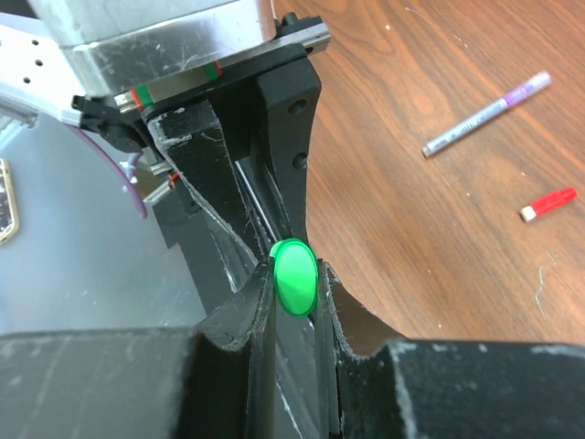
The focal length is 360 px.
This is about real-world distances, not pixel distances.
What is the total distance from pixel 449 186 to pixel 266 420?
309 millimetres

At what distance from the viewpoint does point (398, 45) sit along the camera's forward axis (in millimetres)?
376

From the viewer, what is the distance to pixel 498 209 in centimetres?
31.5

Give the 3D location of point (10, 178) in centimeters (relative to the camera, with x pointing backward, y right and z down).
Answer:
(-61.8, -50.3, -8.0)

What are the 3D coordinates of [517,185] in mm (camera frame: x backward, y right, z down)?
(-311, 191, -35)

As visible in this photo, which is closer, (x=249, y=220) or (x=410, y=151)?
(x=249, y=220)

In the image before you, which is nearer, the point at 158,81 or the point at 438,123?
the point at 158,81

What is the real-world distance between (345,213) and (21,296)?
53.6 centimetres

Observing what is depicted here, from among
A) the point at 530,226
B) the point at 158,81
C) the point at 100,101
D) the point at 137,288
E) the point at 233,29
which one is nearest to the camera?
the point at 233,29

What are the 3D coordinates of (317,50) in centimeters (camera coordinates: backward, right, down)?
(-13.8, 0.7, -6.7)

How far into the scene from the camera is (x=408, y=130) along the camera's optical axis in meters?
0.358

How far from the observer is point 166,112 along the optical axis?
0.118 metres

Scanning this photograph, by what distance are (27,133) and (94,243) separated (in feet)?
0.948

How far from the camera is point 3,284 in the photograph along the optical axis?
0.584m

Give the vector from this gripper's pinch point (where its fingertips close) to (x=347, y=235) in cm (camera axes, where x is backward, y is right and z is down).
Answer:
(-21.8, 5.0, -0.7)

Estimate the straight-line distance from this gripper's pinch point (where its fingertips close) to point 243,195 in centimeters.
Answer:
4.4

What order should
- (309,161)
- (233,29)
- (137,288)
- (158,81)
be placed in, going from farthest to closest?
1. (137,288)
2. (309,161)
3. (158,81)
4. (233,29)

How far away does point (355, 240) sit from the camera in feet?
1.192

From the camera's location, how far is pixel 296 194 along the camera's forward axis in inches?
6.70

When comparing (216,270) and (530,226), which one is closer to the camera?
(530,226)

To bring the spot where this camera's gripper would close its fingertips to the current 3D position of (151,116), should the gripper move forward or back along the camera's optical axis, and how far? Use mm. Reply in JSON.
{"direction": "back", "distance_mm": 33}

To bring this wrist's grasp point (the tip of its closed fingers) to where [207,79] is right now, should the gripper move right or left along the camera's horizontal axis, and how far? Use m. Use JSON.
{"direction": "left", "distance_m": 0.029}

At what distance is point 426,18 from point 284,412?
1.404 ft

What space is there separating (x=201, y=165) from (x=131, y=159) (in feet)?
1.395

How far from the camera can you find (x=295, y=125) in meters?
0.140

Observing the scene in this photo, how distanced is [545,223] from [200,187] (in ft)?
0.956

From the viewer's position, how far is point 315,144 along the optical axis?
39.8cm
